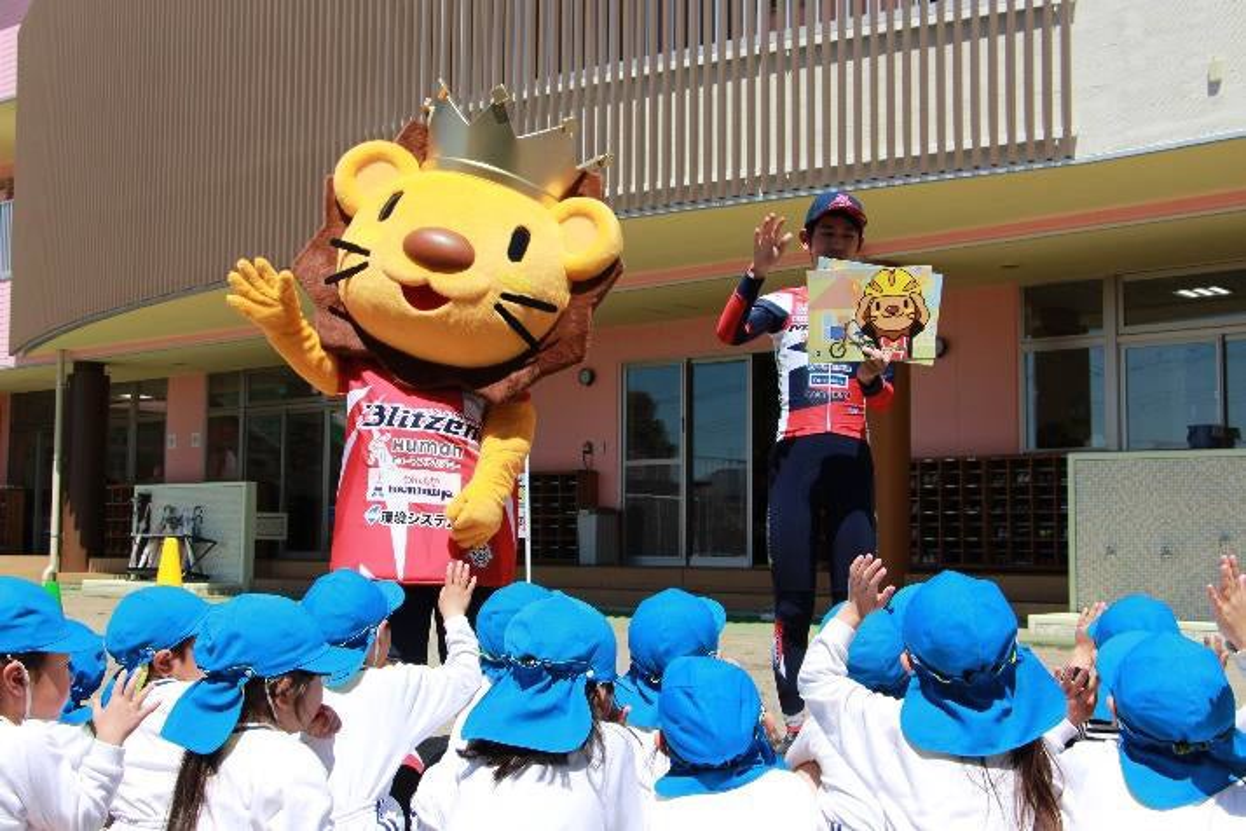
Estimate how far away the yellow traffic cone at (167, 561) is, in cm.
990.6
